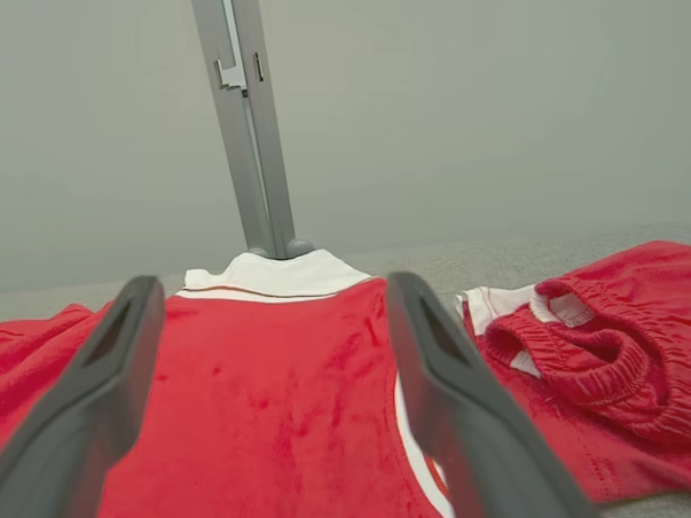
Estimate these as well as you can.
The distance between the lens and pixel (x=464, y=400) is 8.3 centimetres.
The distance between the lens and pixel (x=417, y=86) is 61.2 centimetres.
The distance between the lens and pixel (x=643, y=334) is 27.6 centimetres.
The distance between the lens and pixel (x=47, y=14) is 52.5 centimetres.
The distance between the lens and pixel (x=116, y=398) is 7.9 centimetres.
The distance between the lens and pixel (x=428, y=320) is 9.8 centimetres.
